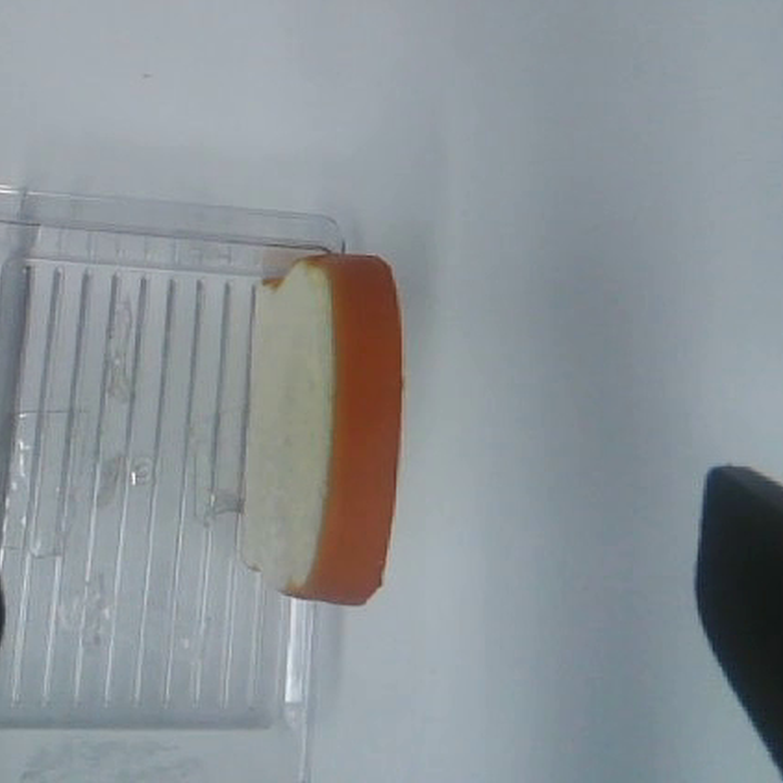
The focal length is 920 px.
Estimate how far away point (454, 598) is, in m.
0.377
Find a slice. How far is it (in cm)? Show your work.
Pixel: (326, 367)
Edges: (313, 599), (334, 255)
Span in the image = sqrt((334 - 313)^2 + (599 - 255)^2) = 345 px
Physical span: about 9.3 cm
Depth = focal length * physical span / span in the image = 920 * 9.3 / 345 = 24.8 cm
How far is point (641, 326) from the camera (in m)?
0.404
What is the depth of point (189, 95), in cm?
38.0
